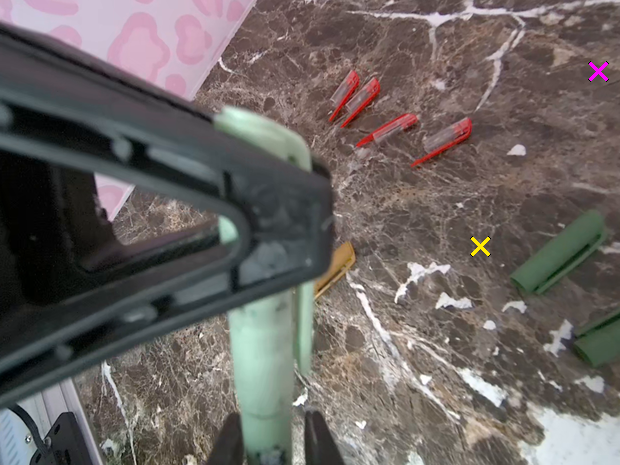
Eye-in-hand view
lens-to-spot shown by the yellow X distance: 24.6 cm
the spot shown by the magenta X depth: 24.8 cm
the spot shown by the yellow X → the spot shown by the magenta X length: 13.7 cm
